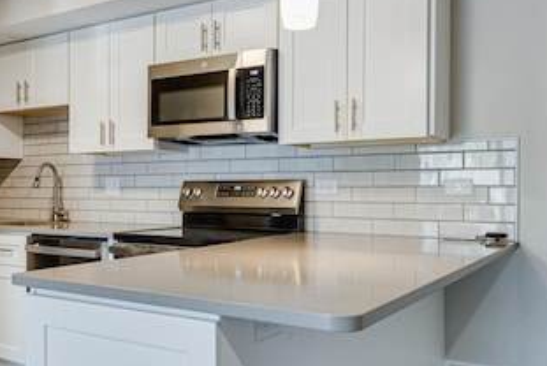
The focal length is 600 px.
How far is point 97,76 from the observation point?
135 inches

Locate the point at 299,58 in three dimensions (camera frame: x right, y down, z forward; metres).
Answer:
(0.11, -0.57, 2.79)

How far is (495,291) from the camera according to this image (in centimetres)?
274

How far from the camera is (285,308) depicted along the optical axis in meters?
1.17

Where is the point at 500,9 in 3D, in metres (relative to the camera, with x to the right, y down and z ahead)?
(0.97, -0.75, 2.73)

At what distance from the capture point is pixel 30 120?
13.6 feet

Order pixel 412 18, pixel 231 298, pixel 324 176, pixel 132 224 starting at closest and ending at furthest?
pixel 231 298 < pixel 412 18 < pixel 324 176 < pixel 132 224

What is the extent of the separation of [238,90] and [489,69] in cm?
112

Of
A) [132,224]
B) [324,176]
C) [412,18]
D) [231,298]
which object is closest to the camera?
[231,298]

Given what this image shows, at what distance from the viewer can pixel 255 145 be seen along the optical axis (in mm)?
3288

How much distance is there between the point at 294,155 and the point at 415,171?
631 millimetres

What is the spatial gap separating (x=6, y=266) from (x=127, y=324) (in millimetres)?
2401

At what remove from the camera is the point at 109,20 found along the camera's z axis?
3.37 metres

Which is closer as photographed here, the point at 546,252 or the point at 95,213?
the point at 546,252

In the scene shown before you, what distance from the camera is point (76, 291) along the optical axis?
1415mm

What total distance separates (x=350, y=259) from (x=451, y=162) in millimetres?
1019

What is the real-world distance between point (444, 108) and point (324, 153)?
2.14 feet

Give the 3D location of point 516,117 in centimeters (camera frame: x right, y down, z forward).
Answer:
(102, -28, 270)

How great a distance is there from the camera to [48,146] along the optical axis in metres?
4.05

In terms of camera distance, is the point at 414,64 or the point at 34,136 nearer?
the point at 414,64

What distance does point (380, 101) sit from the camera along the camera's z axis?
8.57 feet

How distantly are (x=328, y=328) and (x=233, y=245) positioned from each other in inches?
50.2
